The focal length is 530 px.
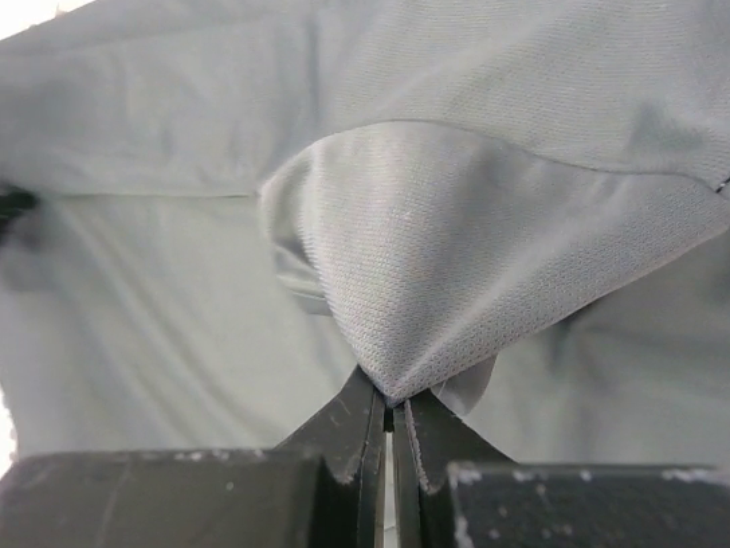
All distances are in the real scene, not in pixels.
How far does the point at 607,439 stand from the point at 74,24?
352 millimetres

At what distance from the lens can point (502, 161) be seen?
0.610 feet

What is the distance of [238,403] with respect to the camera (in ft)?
0.97

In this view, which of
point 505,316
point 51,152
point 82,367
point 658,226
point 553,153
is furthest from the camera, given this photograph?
point 82,367

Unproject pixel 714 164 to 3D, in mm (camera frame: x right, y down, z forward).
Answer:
(111, -35, 162)

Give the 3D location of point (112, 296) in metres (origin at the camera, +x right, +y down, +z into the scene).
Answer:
(-0.161, 0.014, 0.344)

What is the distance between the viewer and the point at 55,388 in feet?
1.33

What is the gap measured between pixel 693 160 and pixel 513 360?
0.10 meters

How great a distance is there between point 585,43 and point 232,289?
0.657ft

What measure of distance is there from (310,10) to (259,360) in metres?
0.17

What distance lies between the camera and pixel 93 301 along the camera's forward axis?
14.06 inches

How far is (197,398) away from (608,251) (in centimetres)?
25.1

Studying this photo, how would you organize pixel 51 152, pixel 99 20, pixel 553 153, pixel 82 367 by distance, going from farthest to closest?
1. pixel 82 367
2. pixel 51 152
3. pixel 99 20
4. pixel 553 153

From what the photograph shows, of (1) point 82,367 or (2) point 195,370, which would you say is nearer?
(2) point 195,370

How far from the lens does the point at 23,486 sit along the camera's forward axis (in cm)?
3.3

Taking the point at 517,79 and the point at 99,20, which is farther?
the point at 99,20

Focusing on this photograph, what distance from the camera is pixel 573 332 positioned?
0.20 m

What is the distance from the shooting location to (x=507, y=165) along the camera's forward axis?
0.18m

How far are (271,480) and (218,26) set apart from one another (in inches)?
10.65

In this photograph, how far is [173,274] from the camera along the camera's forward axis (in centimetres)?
30.7

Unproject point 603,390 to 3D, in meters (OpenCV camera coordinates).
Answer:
(0.091, 0.044, 0.194)

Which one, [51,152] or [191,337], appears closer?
[191,337]

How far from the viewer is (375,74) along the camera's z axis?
8.72 inches
